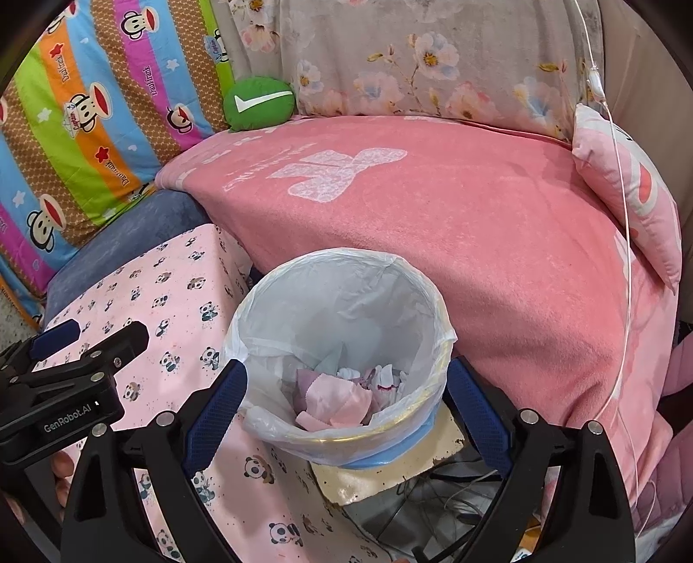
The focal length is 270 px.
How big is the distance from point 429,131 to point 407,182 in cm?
34.3

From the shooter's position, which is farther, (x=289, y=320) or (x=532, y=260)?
(x=289, y=320)

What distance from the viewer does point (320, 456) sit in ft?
0.653

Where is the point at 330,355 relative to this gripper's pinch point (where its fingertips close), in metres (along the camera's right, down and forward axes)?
(-0.032, 0.076, 0.336)

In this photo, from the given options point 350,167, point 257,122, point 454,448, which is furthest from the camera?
point 257,122

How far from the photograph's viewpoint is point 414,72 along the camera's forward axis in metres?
0.641

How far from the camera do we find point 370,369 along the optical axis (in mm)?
460

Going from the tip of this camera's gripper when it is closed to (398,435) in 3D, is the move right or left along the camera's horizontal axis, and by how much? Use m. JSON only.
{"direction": "right", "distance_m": 0.043}

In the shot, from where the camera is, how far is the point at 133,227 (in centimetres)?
67.1

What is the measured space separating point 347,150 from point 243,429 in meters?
0.592

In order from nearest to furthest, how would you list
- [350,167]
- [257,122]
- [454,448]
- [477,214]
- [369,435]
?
[369,435]
[477,214]
[454,448]
[350,167]
[257,122]

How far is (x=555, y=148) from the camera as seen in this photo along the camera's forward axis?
19.82 inches

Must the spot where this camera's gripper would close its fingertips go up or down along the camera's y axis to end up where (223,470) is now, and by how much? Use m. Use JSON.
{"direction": "down", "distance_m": 0.129}

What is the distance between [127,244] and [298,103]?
3.131ft

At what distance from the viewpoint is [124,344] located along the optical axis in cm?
10.4

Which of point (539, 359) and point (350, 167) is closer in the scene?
point (539, 359)

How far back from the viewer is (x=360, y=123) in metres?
0.768

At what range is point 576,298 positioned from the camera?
21.9 cm

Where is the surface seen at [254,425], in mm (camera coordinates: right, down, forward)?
(-82, 117, 205)

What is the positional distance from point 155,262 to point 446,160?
63.1 cm

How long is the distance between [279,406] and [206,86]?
1.330 metres

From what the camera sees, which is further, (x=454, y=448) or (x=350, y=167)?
(x=350, y=167)

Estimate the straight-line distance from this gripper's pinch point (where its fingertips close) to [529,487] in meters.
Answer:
0.099

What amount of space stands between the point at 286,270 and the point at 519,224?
1.083 ft

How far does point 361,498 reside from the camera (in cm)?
33.9

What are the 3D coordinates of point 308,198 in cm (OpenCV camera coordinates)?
(-6.5, -15.4, 42.1)

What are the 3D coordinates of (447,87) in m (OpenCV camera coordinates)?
(0.313, -0.647, 0.623)
